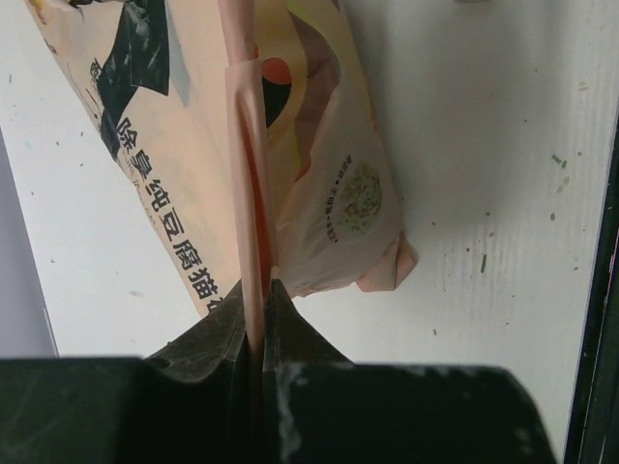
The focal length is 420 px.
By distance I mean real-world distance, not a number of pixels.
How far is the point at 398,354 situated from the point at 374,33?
0.21 metres

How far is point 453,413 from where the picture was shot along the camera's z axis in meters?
0.03

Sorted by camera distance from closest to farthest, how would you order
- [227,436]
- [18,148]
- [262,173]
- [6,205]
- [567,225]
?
[227,436], [262,173], [567,225], [18,148], [6,205]

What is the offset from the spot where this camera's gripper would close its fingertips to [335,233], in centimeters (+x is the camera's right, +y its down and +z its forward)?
(2.6, -1.8, 2.8)

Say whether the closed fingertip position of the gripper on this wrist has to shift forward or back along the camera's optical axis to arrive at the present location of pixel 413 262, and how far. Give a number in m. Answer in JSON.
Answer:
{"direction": "forward", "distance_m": 0.124}

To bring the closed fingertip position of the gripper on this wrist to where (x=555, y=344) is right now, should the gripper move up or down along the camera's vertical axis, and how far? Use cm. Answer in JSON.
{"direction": "down", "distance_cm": 4.5}

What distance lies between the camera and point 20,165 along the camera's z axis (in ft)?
1.81

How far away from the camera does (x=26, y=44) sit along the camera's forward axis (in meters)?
0.46

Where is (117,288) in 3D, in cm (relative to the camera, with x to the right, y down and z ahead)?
(-23.6, 6.9, 49.7)

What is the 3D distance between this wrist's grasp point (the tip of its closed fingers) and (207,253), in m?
0.02

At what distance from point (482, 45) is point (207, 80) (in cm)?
16.0

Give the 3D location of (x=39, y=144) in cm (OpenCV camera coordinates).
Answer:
(-34.2, -11.1, 50.4)

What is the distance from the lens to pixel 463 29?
8.71 inches

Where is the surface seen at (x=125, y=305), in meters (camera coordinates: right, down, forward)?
(-0.227, 0.091, 0.499)

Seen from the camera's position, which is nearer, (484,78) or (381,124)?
(484,78)

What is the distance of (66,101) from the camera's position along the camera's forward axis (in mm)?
444

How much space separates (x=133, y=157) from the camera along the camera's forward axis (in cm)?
15.9

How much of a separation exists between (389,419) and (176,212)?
5.34 inches

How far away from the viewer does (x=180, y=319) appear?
0.44m

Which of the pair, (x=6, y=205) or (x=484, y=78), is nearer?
(x=484, y=78)

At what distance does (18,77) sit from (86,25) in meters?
0.44

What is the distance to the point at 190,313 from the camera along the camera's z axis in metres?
0.42

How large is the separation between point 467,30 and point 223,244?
173 millimetres

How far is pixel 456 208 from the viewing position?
0.819ft

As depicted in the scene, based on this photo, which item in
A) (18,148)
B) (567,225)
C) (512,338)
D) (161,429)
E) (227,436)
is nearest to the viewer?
(161,429)

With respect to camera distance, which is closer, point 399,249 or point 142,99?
point 142,99

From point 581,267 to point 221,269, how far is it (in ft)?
0.62
